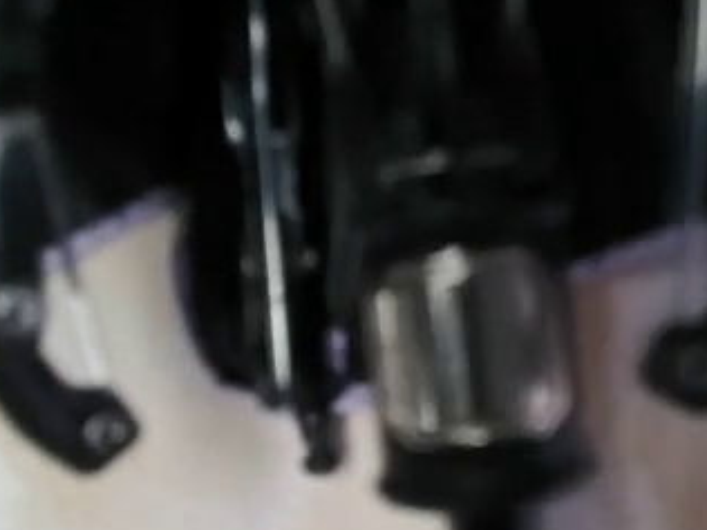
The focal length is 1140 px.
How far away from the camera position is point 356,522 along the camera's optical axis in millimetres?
114

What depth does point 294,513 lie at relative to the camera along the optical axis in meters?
0.113

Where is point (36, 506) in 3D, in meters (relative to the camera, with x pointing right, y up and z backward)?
(-0.031, -0.024, -0.108)

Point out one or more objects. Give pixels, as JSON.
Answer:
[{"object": "shiny metal sleeve", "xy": [457, 336]}]

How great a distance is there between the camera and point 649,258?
0.389ft

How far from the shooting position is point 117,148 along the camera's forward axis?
0.108m

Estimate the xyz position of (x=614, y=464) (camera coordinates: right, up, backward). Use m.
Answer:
(0.028, -0.021, -0.119)

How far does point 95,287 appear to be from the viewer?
0.360 ft

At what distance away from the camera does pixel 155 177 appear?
0.356ft

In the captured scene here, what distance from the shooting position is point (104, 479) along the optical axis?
109 mm

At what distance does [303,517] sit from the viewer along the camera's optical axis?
0.113m

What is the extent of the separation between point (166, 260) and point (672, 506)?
0.060 metres

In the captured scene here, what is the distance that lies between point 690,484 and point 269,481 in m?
0.046
